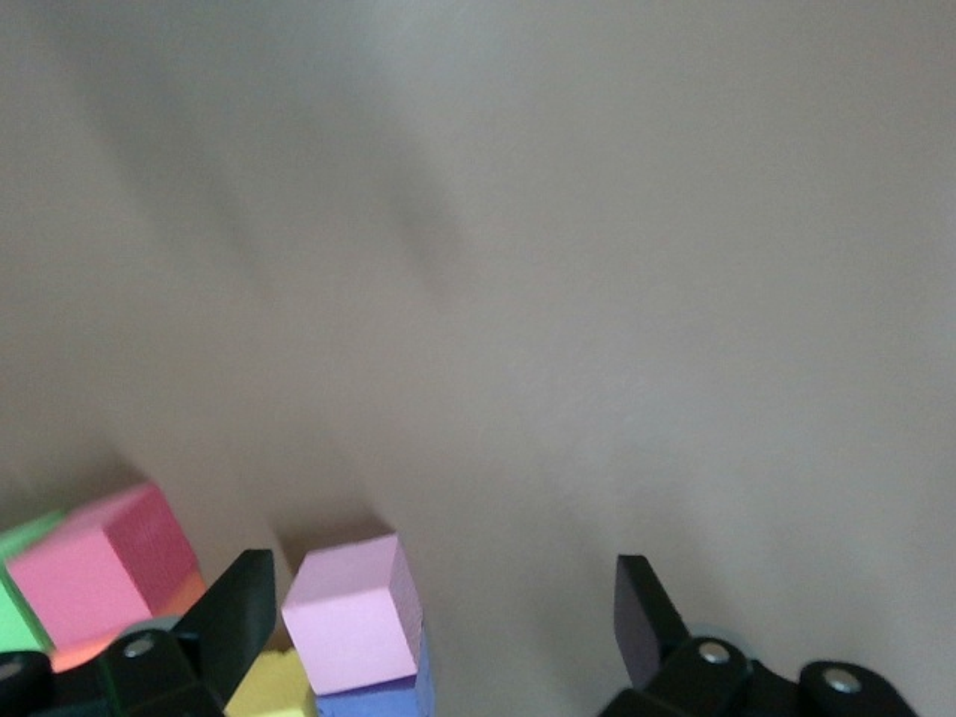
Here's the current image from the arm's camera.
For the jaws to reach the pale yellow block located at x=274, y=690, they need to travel one hundred twenty-three millimetres to the left, one hundred sixty-three millimetres down and one hundred eighty-nine millimetres forward.
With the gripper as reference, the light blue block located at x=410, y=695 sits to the left.
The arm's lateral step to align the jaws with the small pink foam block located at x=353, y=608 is sixty-two millimetres to the left.
